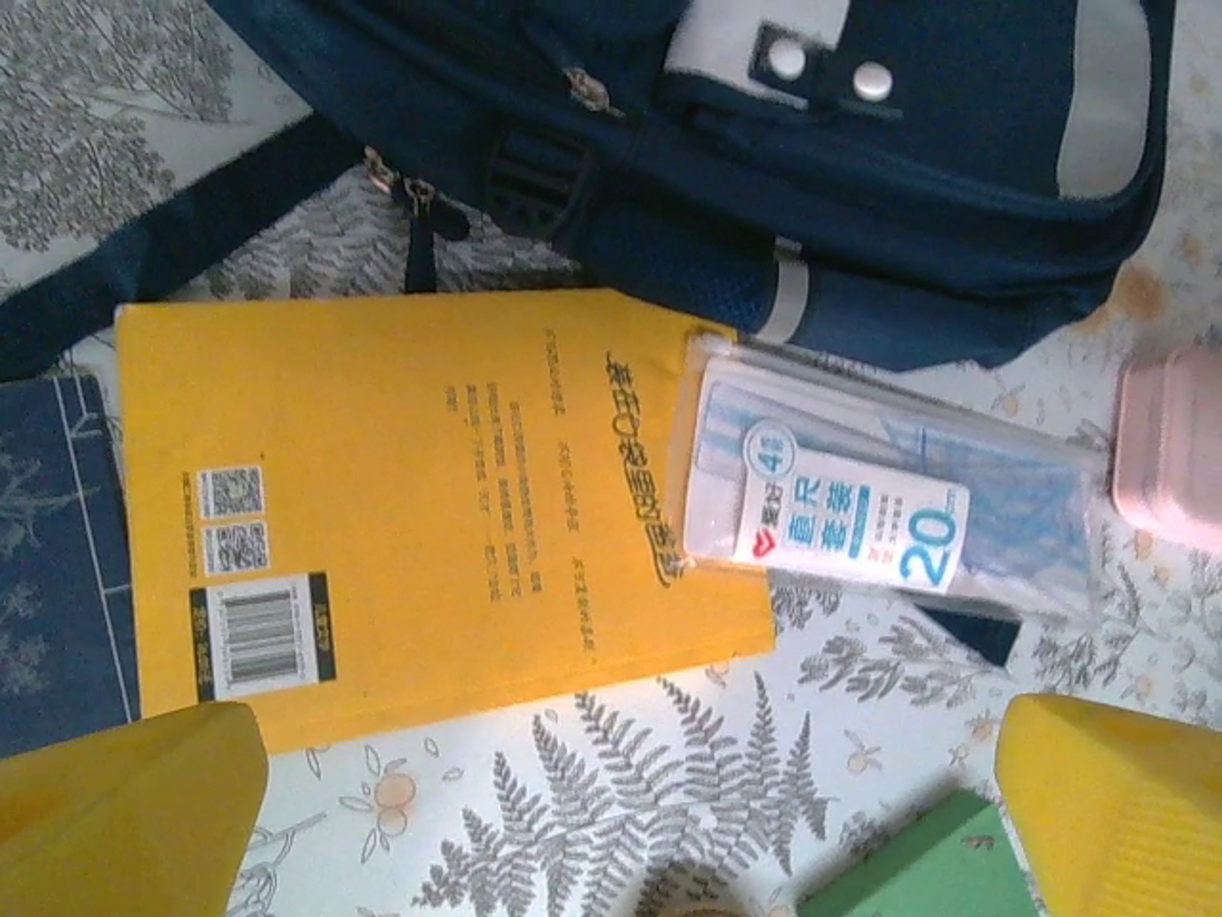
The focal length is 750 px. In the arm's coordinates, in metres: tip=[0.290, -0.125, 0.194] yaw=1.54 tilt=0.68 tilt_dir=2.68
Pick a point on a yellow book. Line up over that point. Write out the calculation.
Yellow book: pixel (421, 516)
Going straight down, the gripper lands at: (472, 640)
Gap right in the picture ≈ -0.017 m
Gap up in the picture ≈ 0.040 m
Picture right, in the arm's axes = (cos(yaw), sin(yaw)) = (cos(1.54), sin(1.54)) = (0.031, 1.000)
Picture up, in the arm's axes = (-sin(yaw), cos(yaw)) = (-1.000, 0.031)
Move = gap right · picture right + gap up · picture up = -0.017 · (0.031, 1.000) + 0.040 · (-1.000, 0.031) = (-0.041, -0.016) m
Goal = tip + move = (0.290, -0.125) + (-0.041, -0.016) = (0.249, -0.141) m
Distance to move = √((-0.041)² + (-0.016)²) = 0.044 m
Lined up already (within 0.02 m)? 0.044 ≥ 0.02, so no
